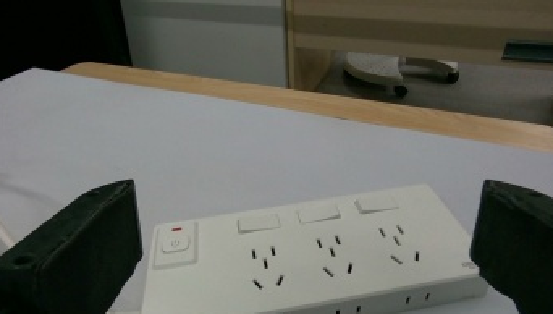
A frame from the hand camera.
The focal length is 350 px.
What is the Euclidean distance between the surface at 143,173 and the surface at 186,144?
around 0.060 meters
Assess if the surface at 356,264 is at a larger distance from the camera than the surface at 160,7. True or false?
false
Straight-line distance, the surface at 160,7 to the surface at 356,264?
around 1.726 meters
